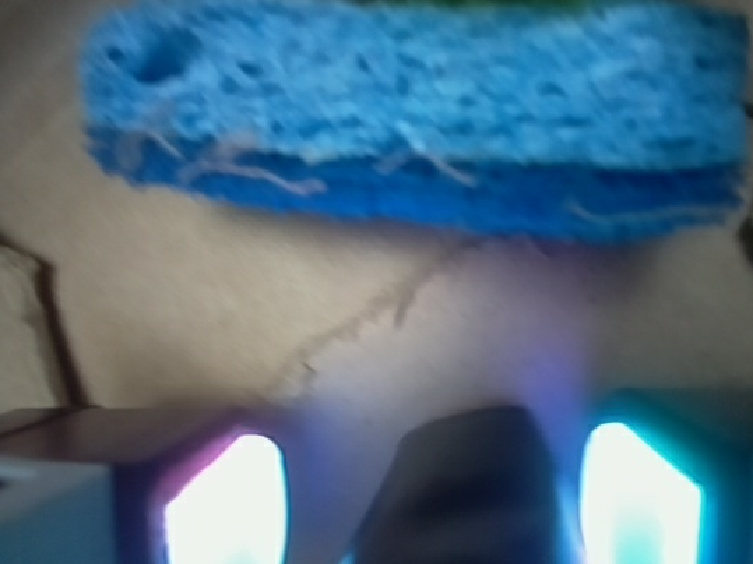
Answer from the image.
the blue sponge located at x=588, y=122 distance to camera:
3.8 centimetres
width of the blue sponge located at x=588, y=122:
1.9 centimetres
